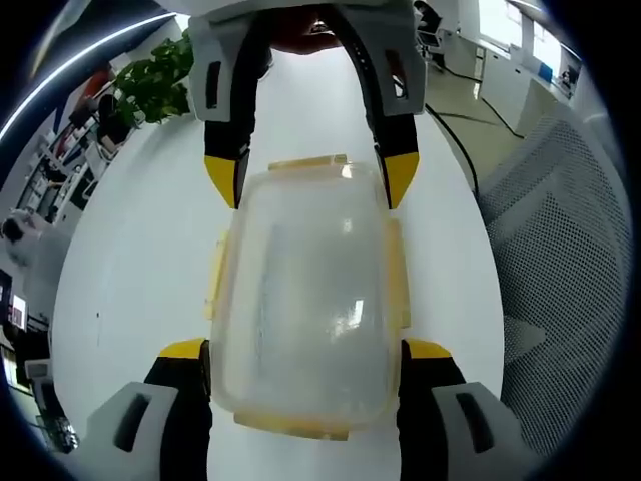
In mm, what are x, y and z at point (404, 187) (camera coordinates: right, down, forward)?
(56, -34, 120)

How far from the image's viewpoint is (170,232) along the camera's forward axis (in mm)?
263

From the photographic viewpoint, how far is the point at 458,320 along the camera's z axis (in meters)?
0.145

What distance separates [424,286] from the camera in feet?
0.544

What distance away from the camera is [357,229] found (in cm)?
18.4

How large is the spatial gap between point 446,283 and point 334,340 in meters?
0.111

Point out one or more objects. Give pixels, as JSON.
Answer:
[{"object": "white table", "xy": [130, 262]}, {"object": "green plant", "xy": [155, 85]}, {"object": "clear plastic food container", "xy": [304, 290]}, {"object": "grey mesh office chair", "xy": [561, 251]}]

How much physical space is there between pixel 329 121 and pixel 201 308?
31.5 centimetres

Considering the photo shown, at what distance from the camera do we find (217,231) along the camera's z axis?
24.0 centimetres

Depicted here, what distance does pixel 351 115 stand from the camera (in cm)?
29.6

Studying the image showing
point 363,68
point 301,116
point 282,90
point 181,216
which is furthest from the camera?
point 282,90

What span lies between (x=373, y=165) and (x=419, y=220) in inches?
3.55

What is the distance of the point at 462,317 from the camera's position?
5.69 inches

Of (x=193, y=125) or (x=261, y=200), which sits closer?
(x=261, y=200)

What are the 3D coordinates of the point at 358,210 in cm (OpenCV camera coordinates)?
(4.0, -2.9, 18.9)

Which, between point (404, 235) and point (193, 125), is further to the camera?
point (193, 125)

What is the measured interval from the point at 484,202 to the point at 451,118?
78.75 inches

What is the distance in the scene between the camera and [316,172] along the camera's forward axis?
0.204 meters
